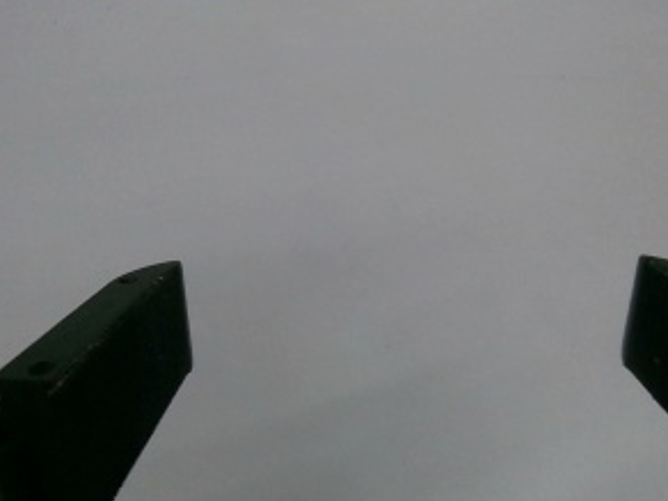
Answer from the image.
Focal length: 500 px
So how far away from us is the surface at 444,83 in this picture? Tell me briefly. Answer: Along the camera's viewing axis, the surface at 444,83 is 31.6cm out.
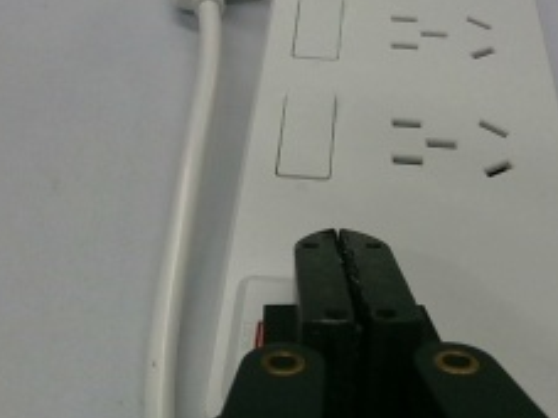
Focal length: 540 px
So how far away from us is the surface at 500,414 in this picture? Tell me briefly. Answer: Along the camera's viewing axis, the surface at 500,414 is 5.9cm out.
